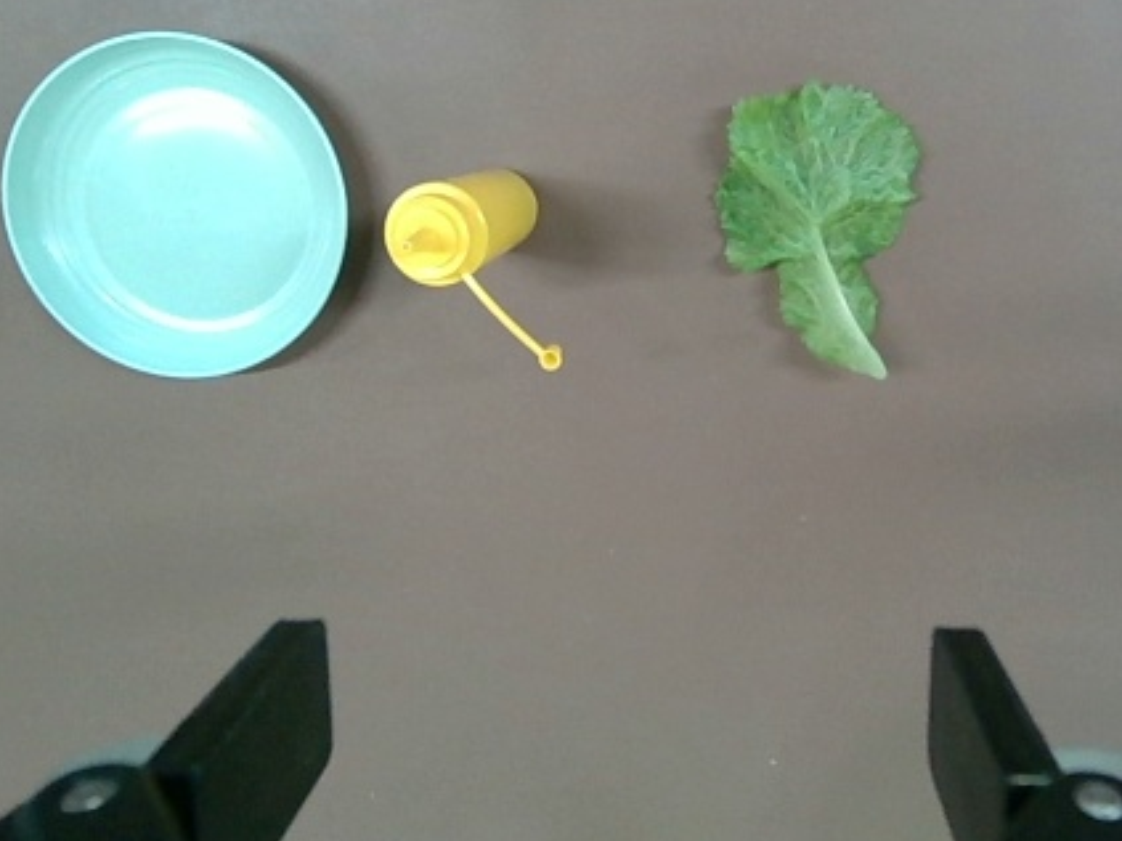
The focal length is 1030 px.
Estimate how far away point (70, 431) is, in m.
0.635
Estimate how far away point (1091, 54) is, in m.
0.589
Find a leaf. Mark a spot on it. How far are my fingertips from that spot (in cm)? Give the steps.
Where the fingertips would meet: at (639, 652), depth ≈ 16.4 cm
Leaf: at (815, 192), depth ≈ 58.5 cm
Forward = object depth - fingertip depth = 58.5 - 16.4 = 42.1 cm
Right of the fingertips ≈ 7.3 cm
Down from the fingertips ≈ -10.8 cm
Distance = √(forward² + right² + down²) = √(42.1² + 7.3² + (-10.8)²) = 44.1 cm
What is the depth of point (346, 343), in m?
0.623
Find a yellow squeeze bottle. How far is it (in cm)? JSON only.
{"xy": [449, 226], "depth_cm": 45.8}
